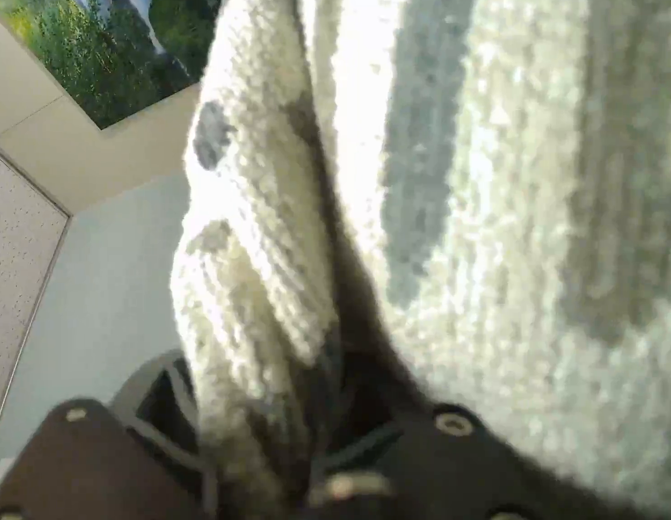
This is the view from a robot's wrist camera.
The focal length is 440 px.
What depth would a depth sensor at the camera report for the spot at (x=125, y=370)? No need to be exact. 1.3 m
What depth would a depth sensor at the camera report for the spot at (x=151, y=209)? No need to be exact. 1.8 m
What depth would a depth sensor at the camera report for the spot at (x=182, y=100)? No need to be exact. 1.6 m
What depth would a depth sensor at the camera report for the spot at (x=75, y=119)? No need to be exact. 1.6 m
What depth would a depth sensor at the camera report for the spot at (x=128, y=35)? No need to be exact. 1.4 m
